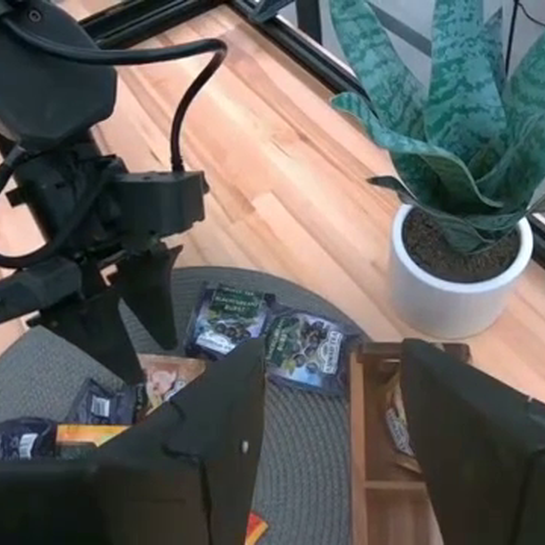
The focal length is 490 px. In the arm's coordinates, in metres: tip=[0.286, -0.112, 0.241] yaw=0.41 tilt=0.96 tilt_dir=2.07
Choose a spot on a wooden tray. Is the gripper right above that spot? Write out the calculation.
Wooden tray: pixel (394, 520)
Where the gripper would land: (354, 507)
Gap right in the picture ≈ 0.023 m
Gap up in the picture ≈ -0.002 m
Picture right, in the arm's axes = (cos(yaw), sin(yaw)) = (cos(0.41), sin(0.41)) = (0.917, 0.399)
Picture up, in the arm's axes = (-sin(yaw), cos(yaw)) = (-0.399, 0.917)
Move = gap right * picture right + gap up * picture up = 0.023 * (0.917, 0.399) + (-0.002) * (-0.399, 0.917) = (0.022, 0.007) m
New position = tip + move = (0.286, -0.112) + (0.022, 0.007) = (0.308, -0.105) m
Distance to move = sqrt(0.022^2 + 0.007^2) = 0.023 m
Lined up (within 0.02 m)? 0.023 >= 0.02, so no
